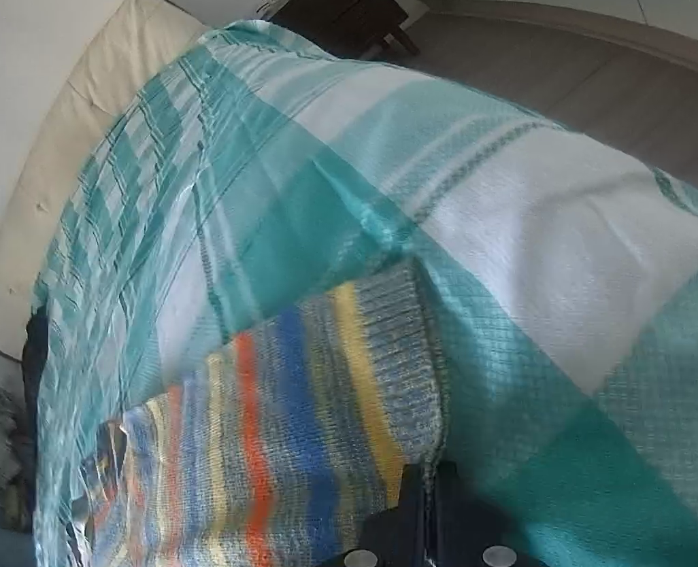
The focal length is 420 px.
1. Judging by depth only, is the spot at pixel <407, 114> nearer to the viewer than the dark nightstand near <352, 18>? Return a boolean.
true
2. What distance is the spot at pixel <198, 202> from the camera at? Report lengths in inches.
13.2 in.
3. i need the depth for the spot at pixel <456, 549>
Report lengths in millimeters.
It's 68 mm away.
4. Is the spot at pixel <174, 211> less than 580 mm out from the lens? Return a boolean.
true
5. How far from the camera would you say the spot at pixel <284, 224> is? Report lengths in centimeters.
20.1 cm, roughly.
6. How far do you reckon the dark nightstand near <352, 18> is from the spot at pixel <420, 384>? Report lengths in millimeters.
Looks like 1360 mm.
